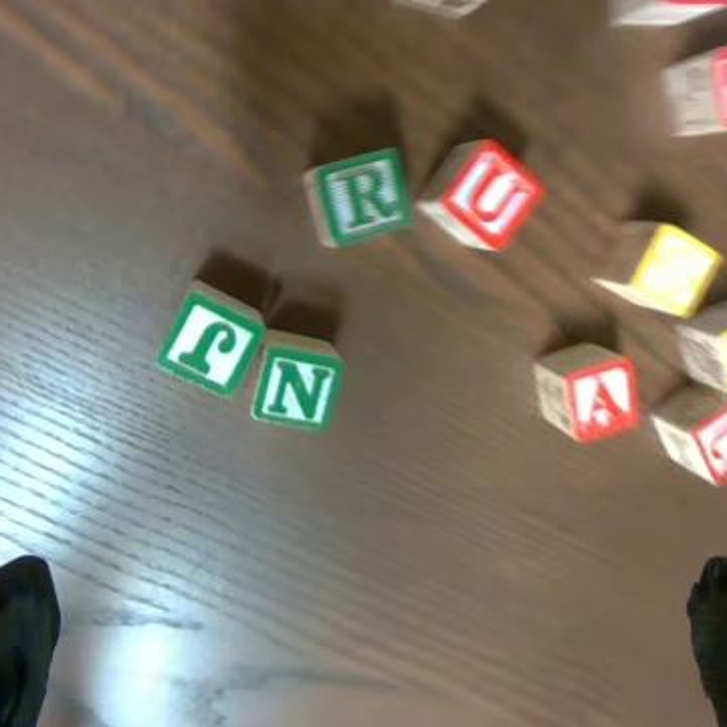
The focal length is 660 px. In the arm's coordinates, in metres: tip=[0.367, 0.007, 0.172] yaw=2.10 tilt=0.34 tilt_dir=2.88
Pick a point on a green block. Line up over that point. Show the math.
Green block: at (217, 334)
Where the gripper would land: (264, 367)
Gap right in the picture ≈ -0.016 m
Gap up in the picture ≈ 0.012 m
Picture right, in the arm's axes = (cos(yaw), sin(yaw)) = (cos(2.10), sin(2.10)) = (-0.505, 0.863)
Picture up, in the arm's axes = (-sin(yaw), cos(yaw)) = (-0.863, -0.505)
Move = gap right · picture right + gap up · picture up = -0.016 · (-0.505, 0.863) + 0.012 · (-0.863, -0.505) = (-0.002, -0.020) m
New position = tip + move = (0.367, 0.007) + (-0.002, -0.020) = (0.365, -0.013) m
Distance to move = √((-0.002)² + (-0.020)²) = 0.02010 m
Lined up already (within 0.02 m)? 0.02010 ≥ 0.02, so no
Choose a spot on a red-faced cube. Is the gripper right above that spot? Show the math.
Red-faced cube: at (586, 376)
Where the gripper would land: (264, 367)
Gap right in the picture ≈ 0.130 m
Gap up in the picture ≈ -0.009 m
Picture right, in the arm's axes = (cos(yaw), sin(yaw)) = (cos(2.10), sin(2.10)) = (-0.505, 0.863)
Picture up, in the arm's axes = (-sin(yaw), cos(yaw)) = (-0.863, -0.505)
Move = gap right · picture right + gap up · picture up = 0.130 · (-0.505, 0.863) + (-0.009) · (-0.863, -0.505) = (-0.058, 0.117) m
New position = tip + move = (0.367, 0.007) + (-0.058, 0.117) = (0.309, 0.124) m
Distance to move = √((-0.058)² + 0.117²) = 0.131 m
Lined up (within 0.02 m)? 0.131 ≥ 0.02, so no
